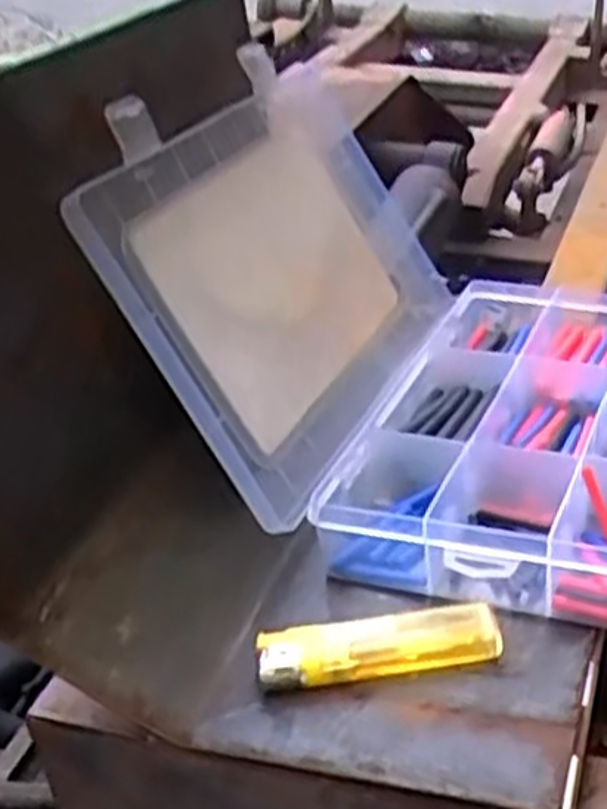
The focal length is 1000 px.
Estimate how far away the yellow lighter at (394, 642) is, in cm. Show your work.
Endpoints: (256, 662), (500, 628)
True size ≈ 8.2 cm
Apparent size = √((500 − 256)² + (662 − 628)²) = 246 px
Distance from the camera = focal length × true size / apparent size = 1000 × 8.2 / 246 = 33.3 cm
